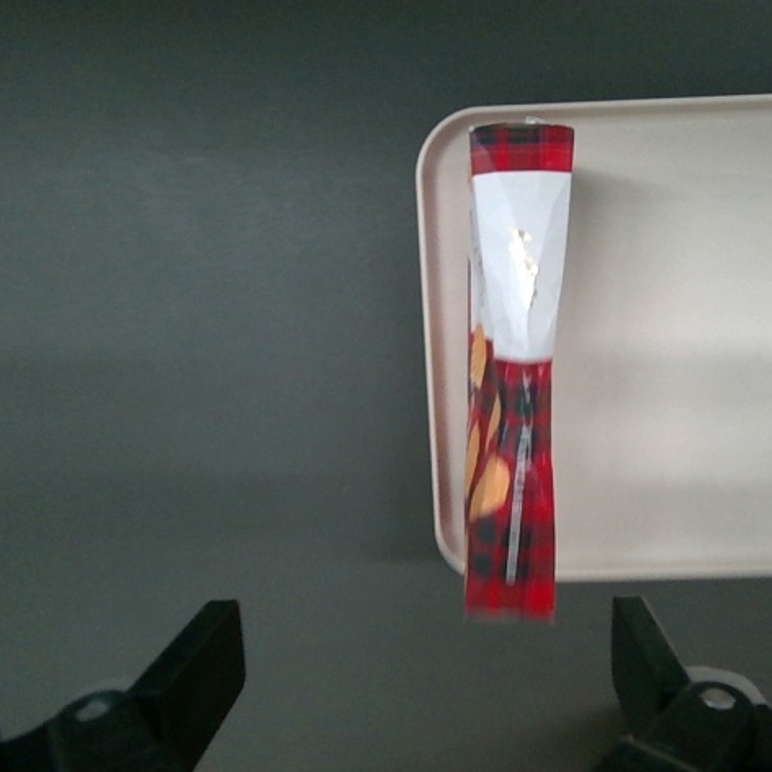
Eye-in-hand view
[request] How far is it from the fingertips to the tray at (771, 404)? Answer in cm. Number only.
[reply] 26.6
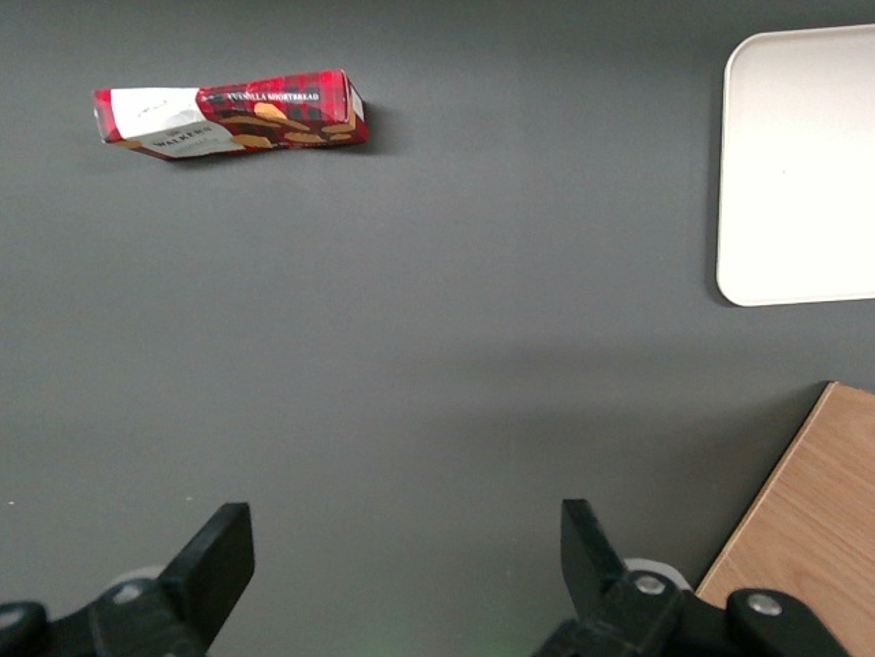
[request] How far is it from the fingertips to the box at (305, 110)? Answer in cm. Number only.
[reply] 38.1
